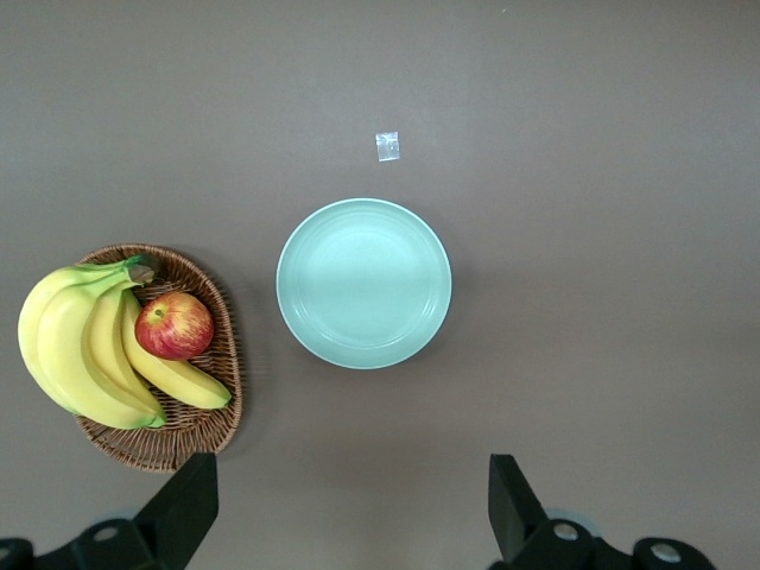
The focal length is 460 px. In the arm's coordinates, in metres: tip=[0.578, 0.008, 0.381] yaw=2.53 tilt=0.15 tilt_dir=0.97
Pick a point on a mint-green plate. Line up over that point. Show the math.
Mint-green plate: at (362, 270)
Where the gripper would land: (373, 267)
Error right in the image ~ -0.014 m
Error up in the image ~ -0.003 m
Image right, in the arm's axes = (cos(yaw), sin(yaw)) = (cos(2.53), sin(2.53)) = (-0.819, 0.574)
Image up, in the arm's axes = (-sin(yaw), cos(yaw)) = (-0.574, -0.819)
Move = error right * image right + error up * image up = -0.014 * (-0.819, 0.574) + (-0.003) * (-0.574, -0.819) = (0.013, -0.006) m
Target = tip + move = (0.578, 0.008) + (0.013, -0.006) = (0.591, 0.002) m
Distance to move = sqrt(0.013**2 + (-0.006)**2) = 0.014 m
Lined up to begin with (within 0.02 m)? 0.014 < 0.02, so yes
